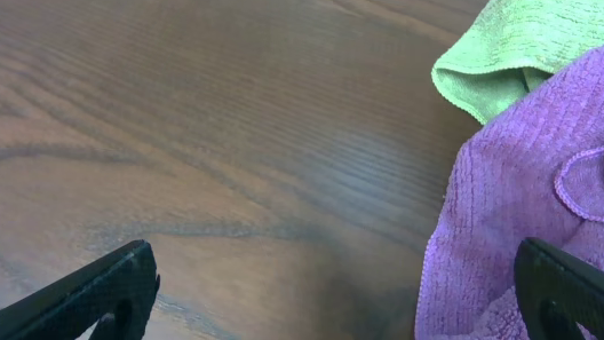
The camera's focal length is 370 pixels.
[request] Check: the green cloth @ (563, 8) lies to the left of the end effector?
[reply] No
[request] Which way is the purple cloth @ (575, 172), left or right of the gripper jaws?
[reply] Confirmed: right.
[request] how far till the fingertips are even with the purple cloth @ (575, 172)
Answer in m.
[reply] About 0.109 metres.
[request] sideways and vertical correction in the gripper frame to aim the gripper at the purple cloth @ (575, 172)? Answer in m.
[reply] You'd move 0.138 metres to the right and 0.035 metres down.
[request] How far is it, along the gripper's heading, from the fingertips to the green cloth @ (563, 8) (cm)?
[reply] 17.0 centimetres along the approach axis.
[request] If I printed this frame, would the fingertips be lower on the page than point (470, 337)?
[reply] No.
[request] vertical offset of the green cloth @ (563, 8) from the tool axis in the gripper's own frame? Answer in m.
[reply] The TCP, moving up or down in the gripper's own frame to center on the green cloth @ (563, 8), needs to go 0.046 metres up.
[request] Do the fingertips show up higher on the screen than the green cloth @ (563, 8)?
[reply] No.
